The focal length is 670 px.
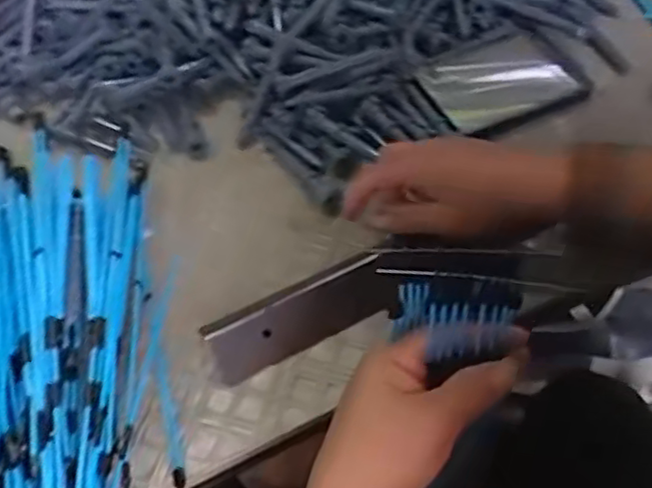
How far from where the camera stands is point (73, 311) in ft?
1.386

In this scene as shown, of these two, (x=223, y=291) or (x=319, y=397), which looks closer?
(x=319, y=397)

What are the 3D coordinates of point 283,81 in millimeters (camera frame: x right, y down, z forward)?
(-34, -132, 546)

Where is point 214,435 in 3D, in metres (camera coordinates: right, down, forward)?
(-0.068, 0.117, 0.412)

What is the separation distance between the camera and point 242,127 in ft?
1.864

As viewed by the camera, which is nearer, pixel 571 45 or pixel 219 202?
pixel 219 202

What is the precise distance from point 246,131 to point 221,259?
0.127 meters

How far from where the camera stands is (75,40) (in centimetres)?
62.0

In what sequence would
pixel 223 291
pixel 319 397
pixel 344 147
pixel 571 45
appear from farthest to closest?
pixel 571 45
pixel 344 147
pixel 223 291
pixel 319 397

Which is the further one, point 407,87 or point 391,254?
point 407,87

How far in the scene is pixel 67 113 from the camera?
1.903ft

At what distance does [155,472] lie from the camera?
0.403 meters

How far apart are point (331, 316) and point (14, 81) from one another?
36.6 cm

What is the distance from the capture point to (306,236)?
1.657ft

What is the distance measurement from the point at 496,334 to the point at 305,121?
0.265 meters

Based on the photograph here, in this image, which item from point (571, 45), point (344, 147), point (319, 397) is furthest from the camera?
point (571, 45)

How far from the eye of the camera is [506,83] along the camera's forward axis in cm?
57.2

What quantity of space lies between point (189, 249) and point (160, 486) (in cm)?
17.4

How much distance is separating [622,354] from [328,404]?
85.6cm

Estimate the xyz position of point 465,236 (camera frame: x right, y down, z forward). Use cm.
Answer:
(8.9, -0.5, 43.2)

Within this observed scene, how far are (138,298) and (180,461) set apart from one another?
11.2 centimetres

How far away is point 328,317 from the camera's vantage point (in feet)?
1.471

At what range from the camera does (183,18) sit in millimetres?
602
